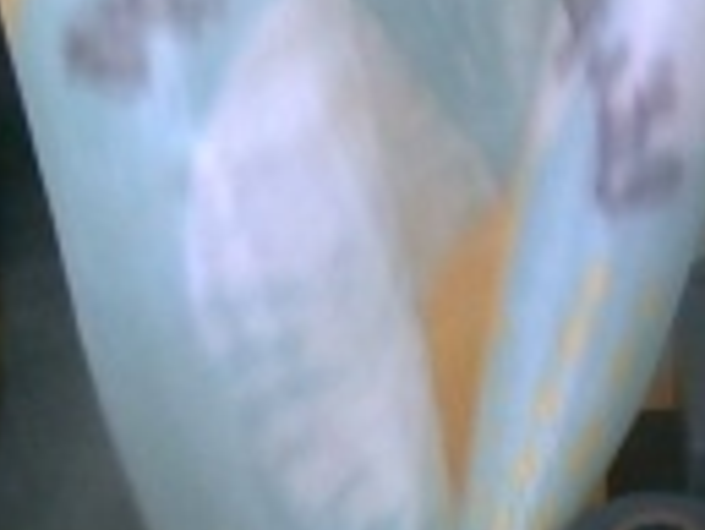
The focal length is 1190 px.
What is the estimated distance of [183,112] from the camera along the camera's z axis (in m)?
0.119

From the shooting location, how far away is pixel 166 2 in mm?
117

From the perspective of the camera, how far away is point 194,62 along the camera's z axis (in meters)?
0.117

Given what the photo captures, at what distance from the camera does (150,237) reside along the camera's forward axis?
123 mm

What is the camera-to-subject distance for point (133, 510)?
0.251 meters

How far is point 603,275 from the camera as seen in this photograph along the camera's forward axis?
0.298 feet

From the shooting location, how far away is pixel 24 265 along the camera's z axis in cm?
29.0

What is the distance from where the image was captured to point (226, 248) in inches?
4.64

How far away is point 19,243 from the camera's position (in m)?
0.292
